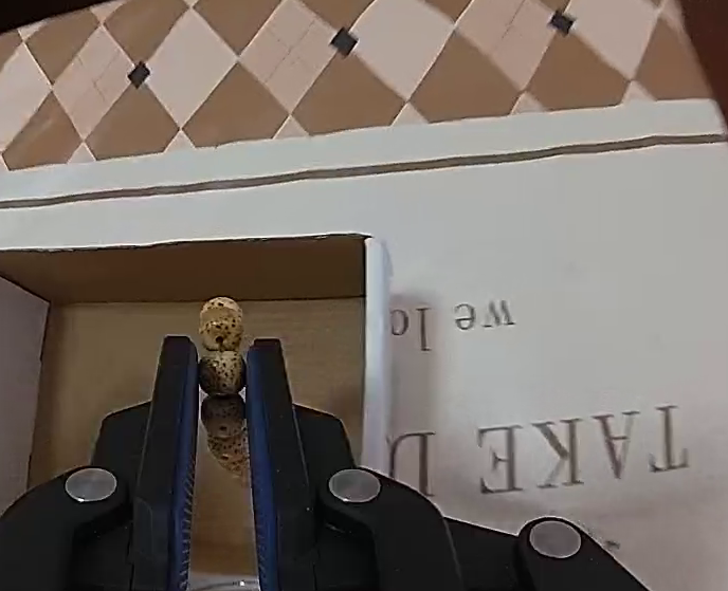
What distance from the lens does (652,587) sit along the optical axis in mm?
248

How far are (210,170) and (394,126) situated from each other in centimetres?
9.6

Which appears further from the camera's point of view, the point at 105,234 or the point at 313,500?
the point at 105,234

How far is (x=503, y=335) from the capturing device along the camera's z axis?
0.28m

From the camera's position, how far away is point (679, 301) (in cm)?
27.8

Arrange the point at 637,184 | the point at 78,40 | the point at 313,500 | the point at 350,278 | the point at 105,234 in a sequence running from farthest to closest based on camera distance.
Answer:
the point at 78,40
the point at 105,234
the point at 637,184
the point at 350,278
the point at 313,500

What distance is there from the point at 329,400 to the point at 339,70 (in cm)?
16.8

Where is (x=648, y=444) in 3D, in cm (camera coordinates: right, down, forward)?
(12.7, 6.8, 26.5)

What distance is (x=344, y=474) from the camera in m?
0.09

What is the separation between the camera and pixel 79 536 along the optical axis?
70 millimetres

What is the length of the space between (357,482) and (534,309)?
0.709 ft

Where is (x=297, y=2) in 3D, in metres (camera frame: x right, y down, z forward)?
(-0.033, -0.165, 0.342)

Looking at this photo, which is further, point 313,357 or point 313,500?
point 313,357

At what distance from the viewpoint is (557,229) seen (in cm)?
29.3

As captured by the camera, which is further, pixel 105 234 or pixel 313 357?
pixel 105 234

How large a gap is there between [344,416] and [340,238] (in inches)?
3.49

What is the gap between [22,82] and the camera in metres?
0.35

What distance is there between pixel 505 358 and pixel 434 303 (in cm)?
4.1

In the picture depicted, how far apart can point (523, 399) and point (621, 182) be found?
11.2 cm

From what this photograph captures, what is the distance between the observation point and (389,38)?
32.8cm

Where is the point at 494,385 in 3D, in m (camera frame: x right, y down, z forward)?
(0.057, 0.040, 0.279)

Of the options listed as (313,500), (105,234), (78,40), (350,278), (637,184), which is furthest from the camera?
(78,40)

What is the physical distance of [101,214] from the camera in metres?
0.32
